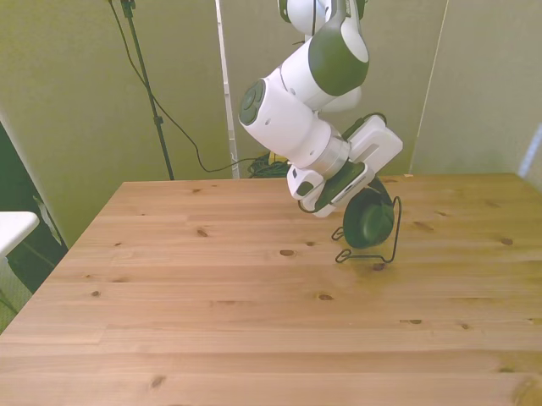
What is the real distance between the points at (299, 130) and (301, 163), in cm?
5.9
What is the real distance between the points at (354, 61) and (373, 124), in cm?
11.0
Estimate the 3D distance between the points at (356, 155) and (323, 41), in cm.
18.2
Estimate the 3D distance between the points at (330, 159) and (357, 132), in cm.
6.8
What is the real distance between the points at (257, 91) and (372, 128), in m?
0.188
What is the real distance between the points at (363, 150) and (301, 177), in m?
0.109
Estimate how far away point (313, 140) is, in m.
0.499
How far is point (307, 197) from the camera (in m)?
0.581
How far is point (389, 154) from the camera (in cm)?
55.1
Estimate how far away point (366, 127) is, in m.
0.530
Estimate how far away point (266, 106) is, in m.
0.459
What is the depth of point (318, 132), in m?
0.502
